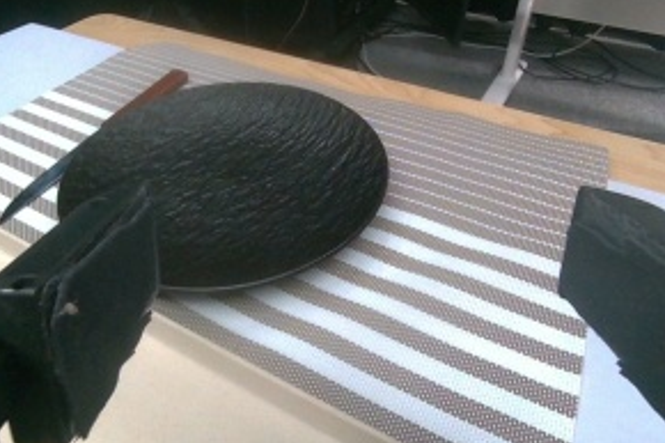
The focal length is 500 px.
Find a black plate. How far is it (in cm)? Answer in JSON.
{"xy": [257, 157], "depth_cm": 35.1}
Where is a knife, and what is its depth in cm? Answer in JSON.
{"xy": [35, 191], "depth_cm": 34.0}
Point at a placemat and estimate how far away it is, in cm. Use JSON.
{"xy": [425, 331], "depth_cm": 25.2}
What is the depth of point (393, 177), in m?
0.346
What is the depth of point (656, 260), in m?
0.069
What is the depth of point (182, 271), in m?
0.262
